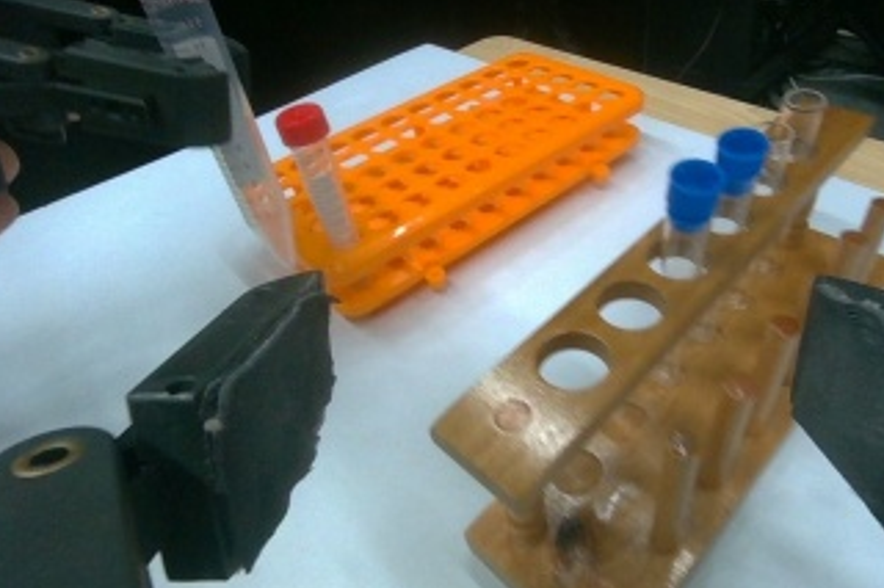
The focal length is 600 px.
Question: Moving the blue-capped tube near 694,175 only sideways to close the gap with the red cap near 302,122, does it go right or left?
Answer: left

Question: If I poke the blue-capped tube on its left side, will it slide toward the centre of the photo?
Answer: no

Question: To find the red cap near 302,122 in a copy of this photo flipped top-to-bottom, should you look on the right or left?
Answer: left

